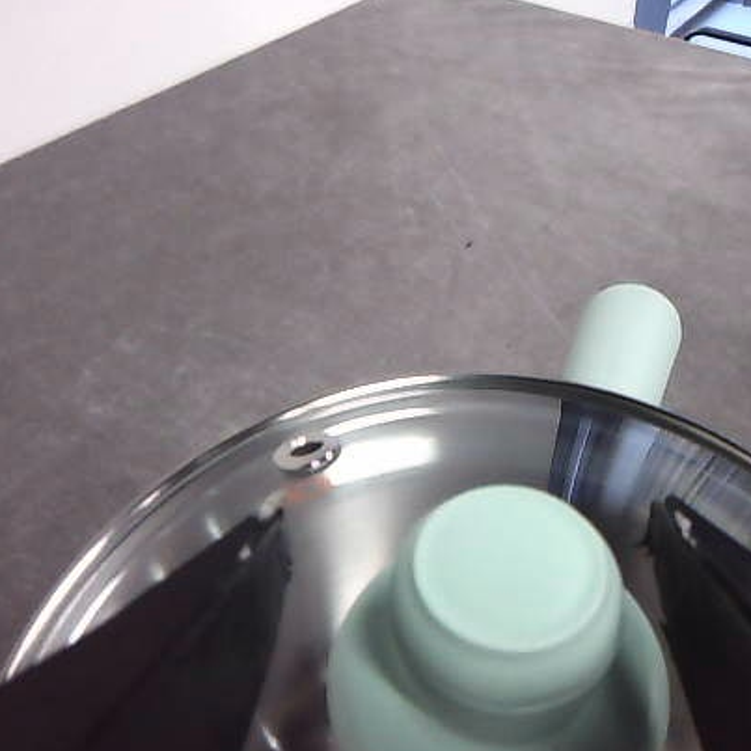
Relative to the camera, the lid at x=356, y=463 sits at a depth of 17.8 cm.
